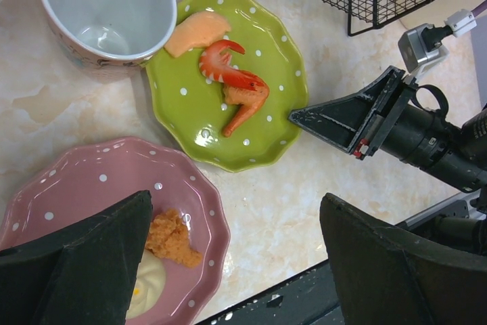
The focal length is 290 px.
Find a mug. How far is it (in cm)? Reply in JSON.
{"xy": [111, 33], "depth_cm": 27.3}
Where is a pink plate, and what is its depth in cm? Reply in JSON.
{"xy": [101, 172], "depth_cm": 26.0}
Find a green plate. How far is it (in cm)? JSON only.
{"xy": [193, 113], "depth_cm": 30.4}
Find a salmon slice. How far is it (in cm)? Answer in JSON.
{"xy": [203, 30], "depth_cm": 30.0}
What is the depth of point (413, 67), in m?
0.314
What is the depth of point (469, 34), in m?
0.599
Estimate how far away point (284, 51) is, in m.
0.355
